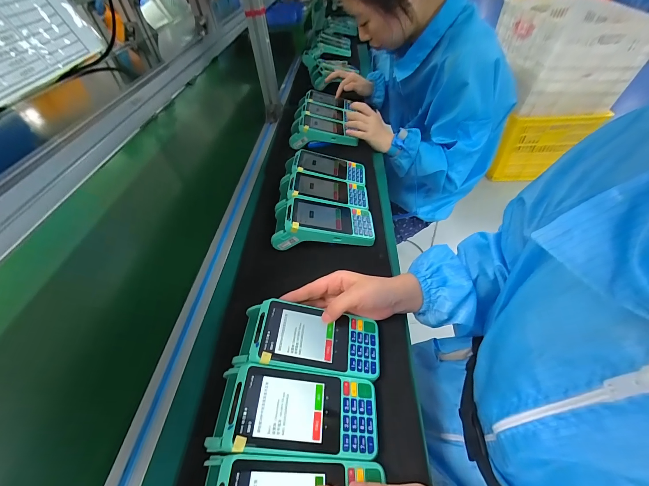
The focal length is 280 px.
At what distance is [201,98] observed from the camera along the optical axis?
1153 mm

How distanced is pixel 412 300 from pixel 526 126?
132.1cm

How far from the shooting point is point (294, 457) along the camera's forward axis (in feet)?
0.83

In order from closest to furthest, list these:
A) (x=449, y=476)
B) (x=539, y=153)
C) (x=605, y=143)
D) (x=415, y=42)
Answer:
(x=605, y=143) → (x=449, y=476) → (x=415, y=42) → (x=539, y=153)

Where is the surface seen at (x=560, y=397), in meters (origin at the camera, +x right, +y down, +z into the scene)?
(0.164, 0.107, 0.192)

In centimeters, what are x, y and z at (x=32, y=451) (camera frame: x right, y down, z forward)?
(-62.7, 44.8, 59.5)

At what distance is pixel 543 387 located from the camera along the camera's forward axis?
0.20 m

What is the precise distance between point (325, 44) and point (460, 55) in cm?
68.1

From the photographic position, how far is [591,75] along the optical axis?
102.8 cm

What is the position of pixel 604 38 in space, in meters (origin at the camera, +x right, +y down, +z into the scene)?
(0.953, -0.696, 0.943)

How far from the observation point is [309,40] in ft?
3.95

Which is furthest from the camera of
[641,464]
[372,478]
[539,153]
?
[539,153]

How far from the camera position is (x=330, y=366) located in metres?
0.31

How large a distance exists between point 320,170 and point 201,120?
42.73 inches

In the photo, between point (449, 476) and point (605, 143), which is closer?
point (605, 143)

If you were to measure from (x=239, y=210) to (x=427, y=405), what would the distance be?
48.2 cm

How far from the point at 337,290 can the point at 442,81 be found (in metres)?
0.50

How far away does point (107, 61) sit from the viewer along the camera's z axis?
0.70 meters

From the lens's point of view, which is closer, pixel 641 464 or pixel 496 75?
pixel 641 464

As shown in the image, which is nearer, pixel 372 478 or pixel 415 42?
pixel 372 478

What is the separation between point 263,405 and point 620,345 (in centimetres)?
27.8

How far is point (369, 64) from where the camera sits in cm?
100.9

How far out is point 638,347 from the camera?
0.502ft
